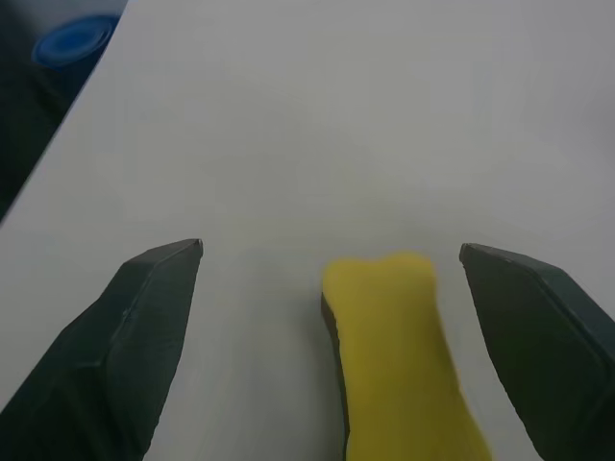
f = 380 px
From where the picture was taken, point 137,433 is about 0.06 m away.
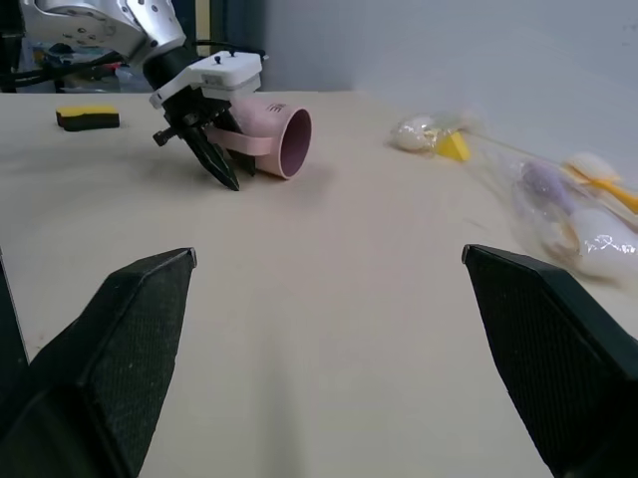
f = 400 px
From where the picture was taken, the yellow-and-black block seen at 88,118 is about 0.47 m away.
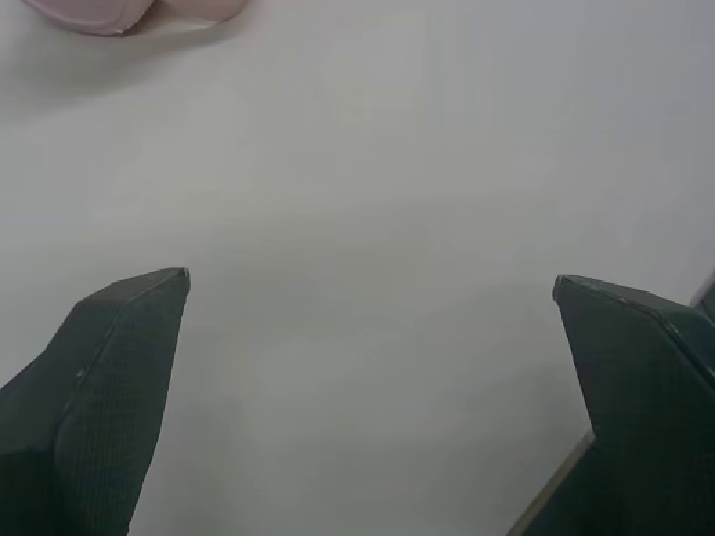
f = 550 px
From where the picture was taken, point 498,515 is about 0.10 m away.
